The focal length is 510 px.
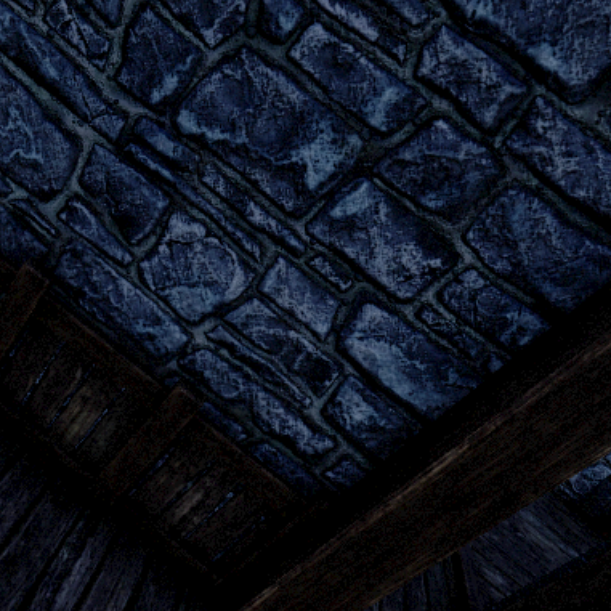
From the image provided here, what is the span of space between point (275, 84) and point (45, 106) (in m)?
1.10

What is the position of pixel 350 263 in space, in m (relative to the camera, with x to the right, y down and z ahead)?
(0.18, -0.20, 2.33)

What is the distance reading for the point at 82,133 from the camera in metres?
2.19

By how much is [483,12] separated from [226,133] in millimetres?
1067

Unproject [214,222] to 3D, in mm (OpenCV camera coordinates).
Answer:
(-431, -393, 2311)

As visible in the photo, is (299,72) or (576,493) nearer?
(299,72)

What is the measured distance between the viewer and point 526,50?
6.24 ft

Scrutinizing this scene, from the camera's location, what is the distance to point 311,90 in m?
2.02

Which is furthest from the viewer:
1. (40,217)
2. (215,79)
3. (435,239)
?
(40,217)

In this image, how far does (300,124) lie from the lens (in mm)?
2083

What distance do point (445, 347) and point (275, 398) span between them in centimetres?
85

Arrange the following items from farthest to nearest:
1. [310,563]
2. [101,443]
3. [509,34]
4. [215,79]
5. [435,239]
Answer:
[101,443] → [310,563] → [435,239] → [215,79] → [509,34]

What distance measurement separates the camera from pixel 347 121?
206 centimetres

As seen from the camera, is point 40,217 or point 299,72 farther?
point 40,217

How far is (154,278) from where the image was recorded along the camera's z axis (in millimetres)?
2473

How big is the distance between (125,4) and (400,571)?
2840 millimetres

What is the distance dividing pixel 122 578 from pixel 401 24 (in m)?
3.14

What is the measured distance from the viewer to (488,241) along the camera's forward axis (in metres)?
2.22

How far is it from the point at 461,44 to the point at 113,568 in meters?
3.16

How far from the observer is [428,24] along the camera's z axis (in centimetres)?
188

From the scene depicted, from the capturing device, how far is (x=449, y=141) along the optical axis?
6.77 feet

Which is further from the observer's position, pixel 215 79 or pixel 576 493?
pixel 576 493

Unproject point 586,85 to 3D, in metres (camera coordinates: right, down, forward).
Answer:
(0.99, -0.81, 1.94)
